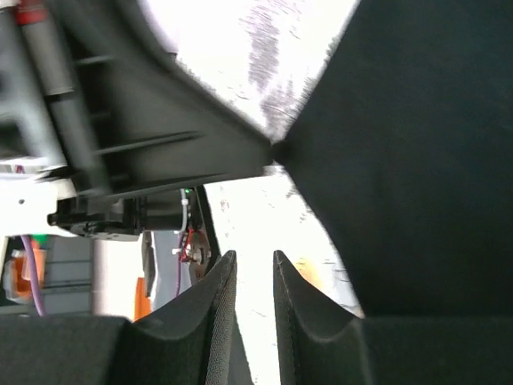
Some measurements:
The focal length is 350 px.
Would you say the black t-shirt at (435, 156) is less than 10 cm from the gripper's fingertips?

Yes.

